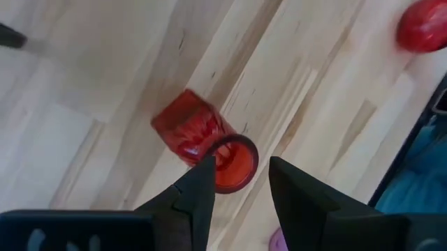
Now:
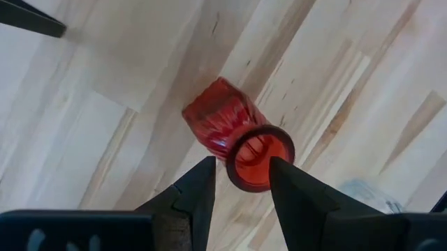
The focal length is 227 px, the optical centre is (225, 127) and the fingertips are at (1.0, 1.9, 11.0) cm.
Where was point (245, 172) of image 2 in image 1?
[217, 176]
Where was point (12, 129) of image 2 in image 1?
out of view
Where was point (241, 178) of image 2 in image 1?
[214, 181]
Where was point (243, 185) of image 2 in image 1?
[216, 188]
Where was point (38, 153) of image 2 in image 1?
out of view
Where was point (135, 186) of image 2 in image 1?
[104, 197]
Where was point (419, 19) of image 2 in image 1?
[354, 38]
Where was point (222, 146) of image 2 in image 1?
[193, 154]
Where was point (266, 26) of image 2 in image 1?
[229, 42]
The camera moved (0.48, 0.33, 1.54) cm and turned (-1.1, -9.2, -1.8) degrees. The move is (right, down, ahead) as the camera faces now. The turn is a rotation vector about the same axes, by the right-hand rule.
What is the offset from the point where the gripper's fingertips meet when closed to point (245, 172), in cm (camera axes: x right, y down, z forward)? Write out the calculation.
Same point in image 1: (217, 176)
Lens distortion: small
Without the rotation = (217, 176) rotated by (1.1, 9.2, 1.8) degrees = (252, 172)
Parallax in x = 252 - 245 = 7 px, too small to triangulate
Depth ≈ 12.0 cm
Right of the camera = (x - centre x) × depth / focal length = (245 - 225) × 12.0 / 227 = 1.1 cm
Down from the camera = (y - centre y) × depth / focal length = (172 - 127) × 12.0 / 227 = 2.4 cm
From the fingertips = (right, down, depth) - fingertips = (1.1, 2.4, 12.0) - (1.0, 1.9, 11.0) = (0.1, 0.5, 1.0) cm
If I closed now, would that point be between the fingertips? maybe
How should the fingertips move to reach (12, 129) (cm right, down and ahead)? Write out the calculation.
Same point in image 1: out of view, so can't triangulate
Depth ≈ 18.3 cm
Right of the camera = (x - centre x) × depth / focal length = (12 - 225) × 18.3 / 227 = -17.2 cm
Down from the camera = (y - centre y) × depth / focal length = (129 - 127) × 18.3 / 227 = 0.2 cm
From the fingertips = (right, down, depth) - fingertips = (-17.2, 0.2, 18.3) - (1.0, 1.9, 11.0) = (-18.2, -1.7, 7.3) cm
If I closed now, would that point be between the fingertips? no
